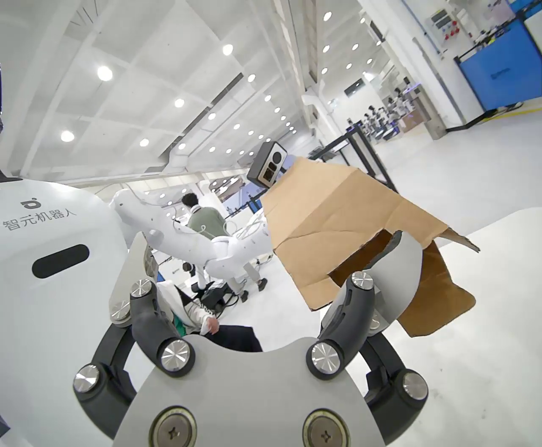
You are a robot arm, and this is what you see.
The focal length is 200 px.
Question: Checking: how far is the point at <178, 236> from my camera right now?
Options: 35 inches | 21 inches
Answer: 21 inches

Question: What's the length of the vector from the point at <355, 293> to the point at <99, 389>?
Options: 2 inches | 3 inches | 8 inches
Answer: 3 inches

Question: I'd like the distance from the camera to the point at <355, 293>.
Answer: 3 inches.

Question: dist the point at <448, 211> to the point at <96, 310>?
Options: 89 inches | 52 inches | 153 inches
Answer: 89 inches

